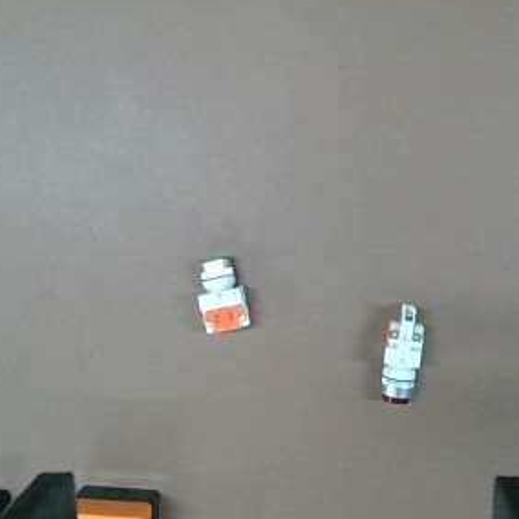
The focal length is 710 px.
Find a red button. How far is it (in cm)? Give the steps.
Location: (401, 357)
Edge pixels: (397, 403), (408, 303)
Size in pixels = sqrt((408 - 397)^2 + (403 - 303)^2) = 101 px
Physical size: about 8.5 cm
Distance = focal length * physical size / size in pixels = 710 * 8.5 / 101 = 59.8 cm
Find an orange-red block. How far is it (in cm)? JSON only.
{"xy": [223, 302], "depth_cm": 59.9}
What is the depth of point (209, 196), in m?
0.62
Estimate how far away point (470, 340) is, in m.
0.63
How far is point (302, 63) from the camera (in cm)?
61.9
